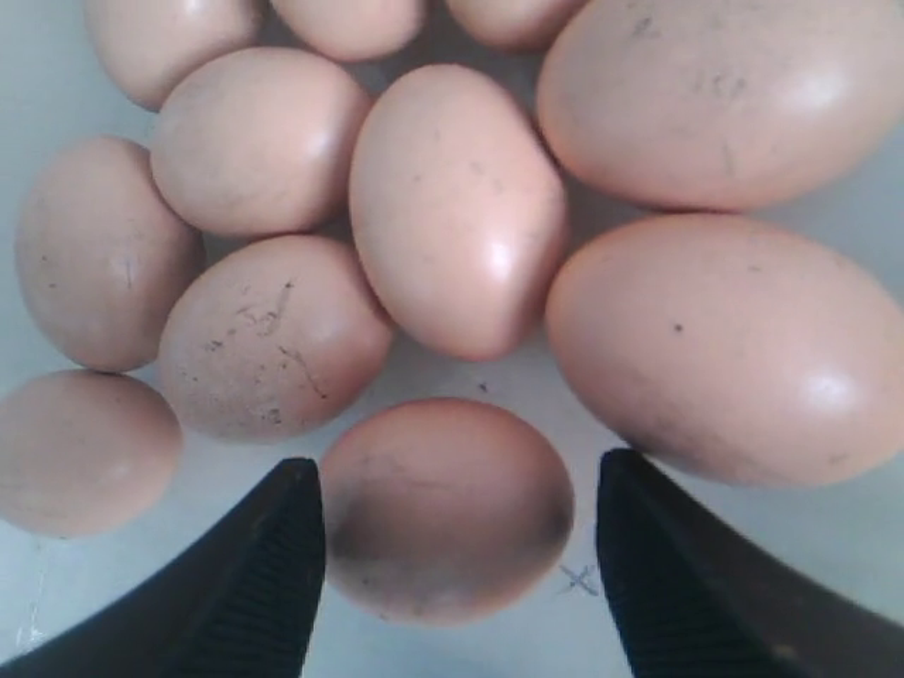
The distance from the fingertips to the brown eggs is 1 centimetre.
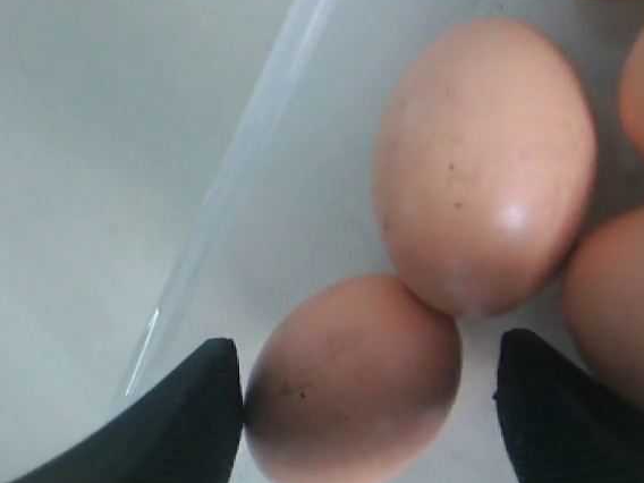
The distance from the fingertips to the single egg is 2 centimetres.
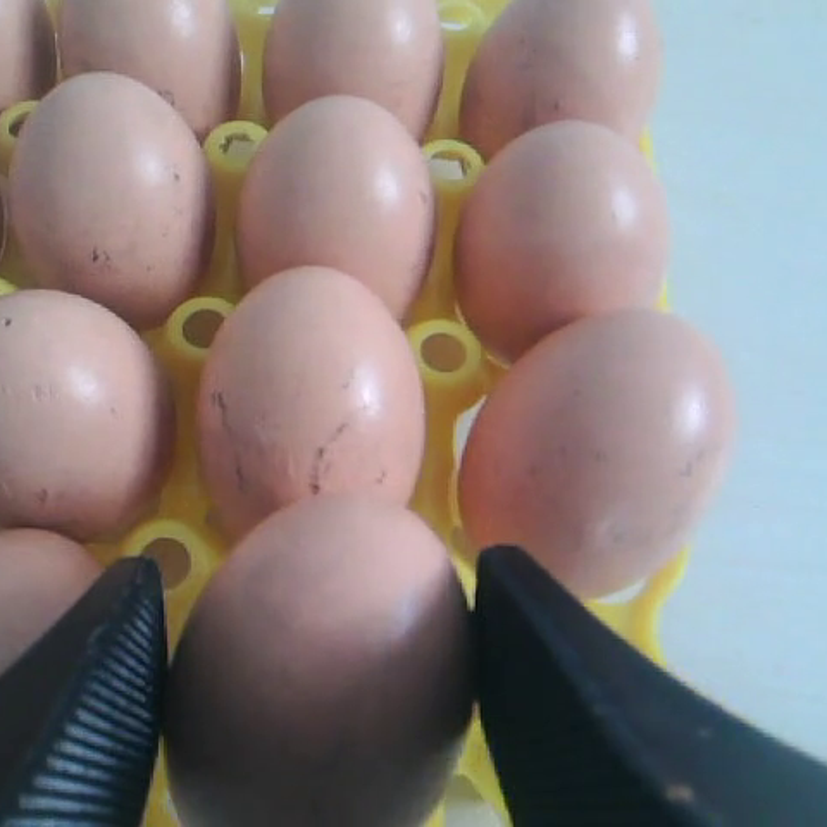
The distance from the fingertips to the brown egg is 2 centimetres.
